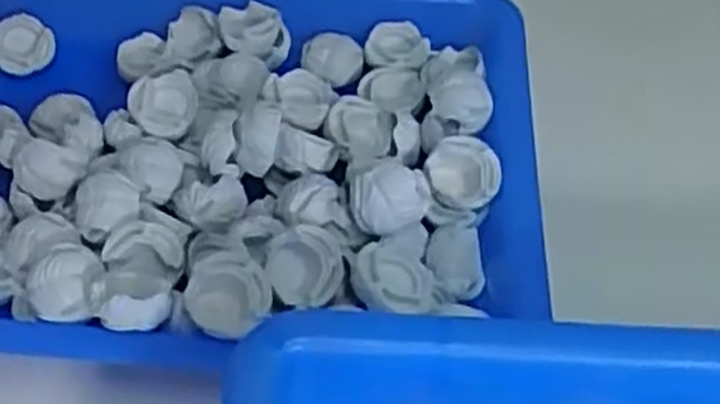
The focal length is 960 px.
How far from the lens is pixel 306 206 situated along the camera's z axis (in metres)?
0.294

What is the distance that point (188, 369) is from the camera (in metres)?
0.266

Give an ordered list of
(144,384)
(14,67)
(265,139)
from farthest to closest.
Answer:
(14,67)
(265,139)
(144,384)

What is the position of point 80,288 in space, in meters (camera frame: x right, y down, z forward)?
(-0.080, 0.025, 0.272)

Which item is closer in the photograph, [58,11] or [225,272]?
[225,272]

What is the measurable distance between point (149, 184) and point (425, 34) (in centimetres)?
12.7

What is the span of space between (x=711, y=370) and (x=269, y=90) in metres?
0.165

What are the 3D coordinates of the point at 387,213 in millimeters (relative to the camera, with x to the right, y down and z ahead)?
(8, 3, 283)

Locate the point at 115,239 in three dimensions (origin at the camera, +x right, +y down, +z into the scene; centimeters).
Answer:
(-7.4, 1.1, 28.6)

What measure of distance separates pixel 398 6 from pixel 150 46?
0.317 ft

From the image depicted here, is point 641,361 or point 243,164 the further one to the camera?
point 243,164

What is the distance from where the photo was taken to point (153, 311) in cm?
26.5

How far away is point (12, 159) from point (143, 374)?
9.0cm

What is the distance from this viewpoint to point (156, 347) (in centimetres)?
27.0

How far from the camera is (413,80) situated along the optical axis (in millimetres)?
356

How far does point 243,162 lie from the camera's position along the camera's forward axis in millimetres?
309

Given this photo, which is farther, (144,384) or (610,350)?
(144,384)

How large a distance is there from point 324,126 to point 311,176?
2.9 cm

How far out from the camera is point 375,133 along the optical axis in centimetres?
33.3

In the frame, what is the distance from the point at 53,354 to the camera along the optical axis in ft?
0.896

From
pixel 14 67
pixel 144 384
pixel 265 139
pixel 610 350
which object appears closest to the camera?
pixel 610 350

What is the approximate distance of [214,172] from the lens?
31.2 centimetres
